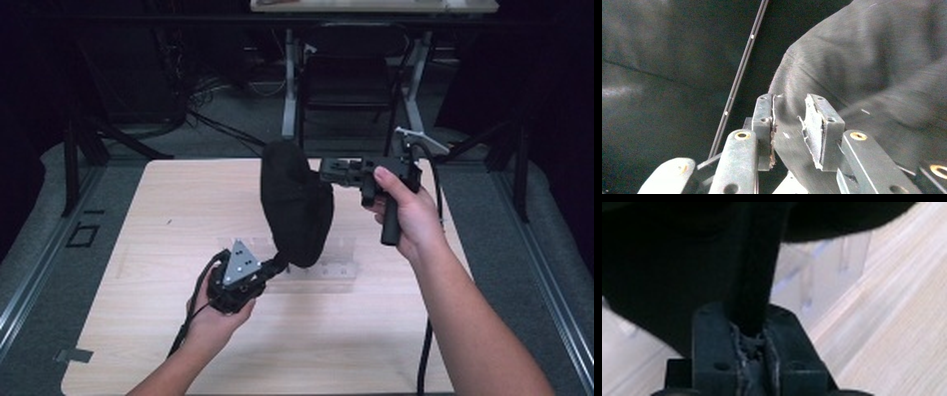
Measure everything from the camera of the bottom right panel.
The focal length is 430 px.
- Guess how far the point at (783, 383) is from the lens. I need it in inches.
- 3.2 inches
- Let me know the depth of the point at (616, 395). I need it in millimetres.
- 237 millimetres
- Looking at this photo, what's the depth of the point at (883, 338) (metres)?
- 0.279 metres
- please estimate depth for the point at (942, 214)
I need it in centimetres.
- 36.4 centimetres
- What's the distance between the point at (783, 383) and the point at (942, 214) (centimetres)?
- 32.2 centimetres
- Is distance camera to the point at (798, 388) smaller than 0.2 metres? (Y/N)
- Y
